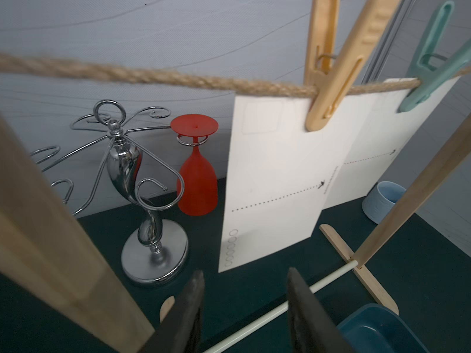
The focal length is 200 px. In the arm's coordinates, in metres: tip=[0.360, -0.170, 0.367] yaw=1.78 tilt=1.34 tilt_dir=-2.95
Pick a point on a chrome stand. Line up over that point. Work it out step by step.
Chrome stand: pixel (152, 261)
Going straight down, the gripper lands: below the image
Error right in the image ~ -0.178 m
Error up in the image ~ 0.169 m
Image right, in the arm's axes = (cos(yaw), sin(yaw)) = (cos(1.78), sin(1.78)) = (-0.208, 0.978)
Image up, in the arm's axes = (-sin(yaw), cos(yaw)) = (-0.978, -0.208)
Move = error right * image right + error up * image up = -0.178 * (-0.208, 0.978) + 0.169 * (-0.978, -0.208) = (-0.128, -0.209) m
New position = tip + move = (0.360, -0.170) + (-0.128, -0.209) = (0.232, -0.379) m
Distance to move = sqrt((-0.128)**2 + (-0.209)**2) = 0.245 m
Lined up to begin with (within 0.02 m)? 0.245 >= 0.02, so no
